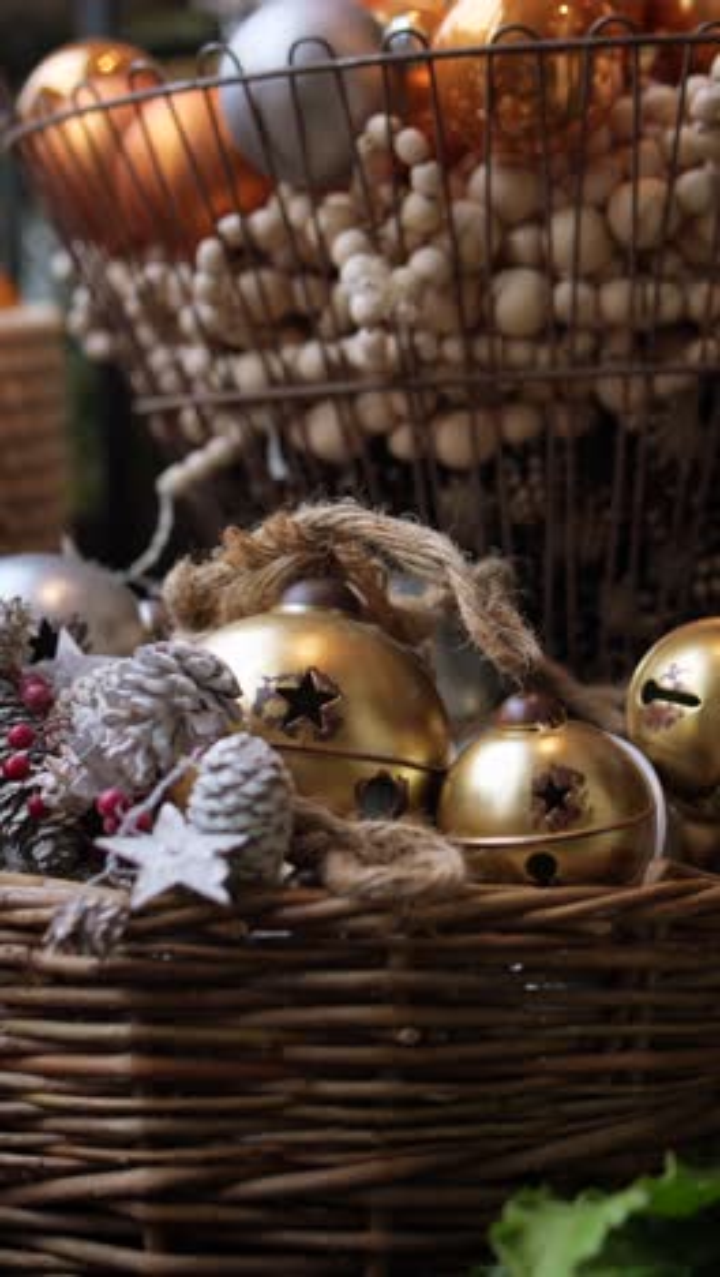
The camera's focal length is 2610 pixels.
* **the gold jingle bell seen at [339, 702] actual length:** 83 millimetres
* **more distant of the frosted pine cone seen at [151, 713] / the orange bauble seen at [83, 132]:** the orange bauble
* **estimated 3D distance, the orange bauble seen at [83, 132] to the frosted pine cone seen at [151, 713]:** 373 millimetres
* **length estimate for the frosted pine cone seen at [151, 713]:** 54 millimetres
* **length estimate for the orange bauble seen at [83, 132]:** 82 millimetres
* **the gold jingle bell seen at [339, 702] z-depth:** 840 millimetres
